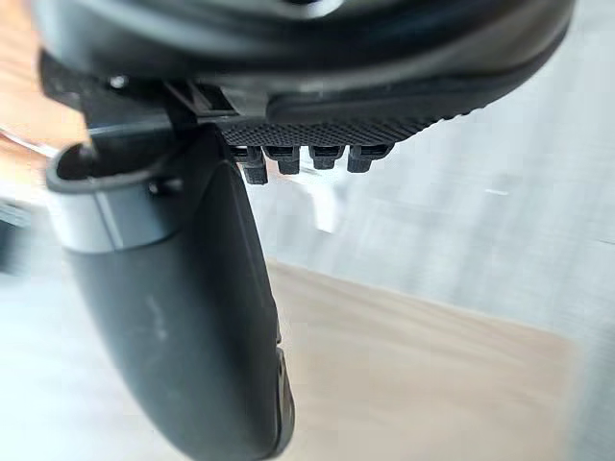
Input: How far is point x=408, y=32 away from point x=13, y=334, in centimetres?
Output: Estimated: 20.0 centimetres.
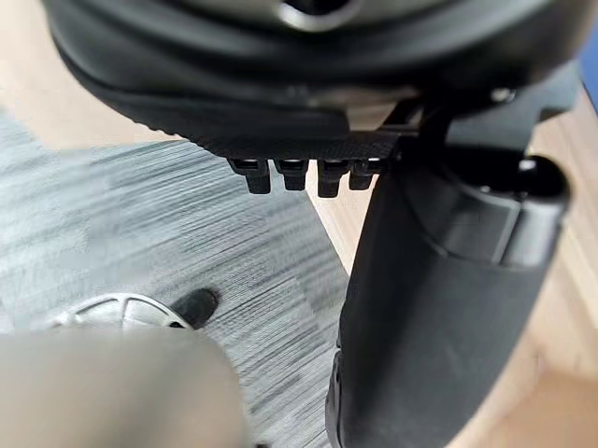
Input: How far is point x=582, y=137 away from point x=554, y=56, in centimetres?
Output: Estimated: 30.4 centimetres.
